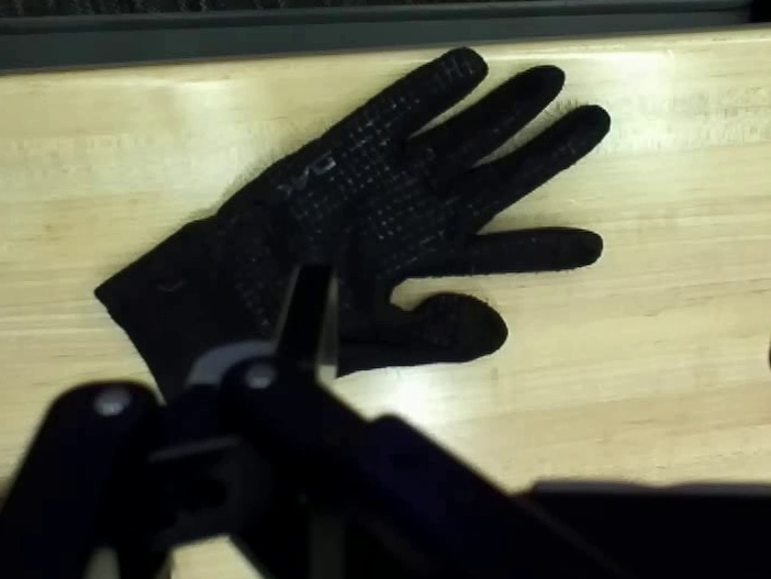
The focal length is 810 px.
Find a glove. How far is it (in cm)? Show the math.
Pixel: (373, 204)
Edges: (310, 143), (456, 360)
Size in the image = sqrt((456 - 310)^2 + (360 - 143)^2) = 262 px
Actual size ≈ 12.1 cm
Depth = focal length * actual size / size in the image = 810 * 12.1 / 262 = 37.4 cm
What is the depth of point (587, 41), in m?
0.362
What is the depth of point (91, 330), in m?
0.365
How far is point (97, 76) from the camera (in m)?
0.338
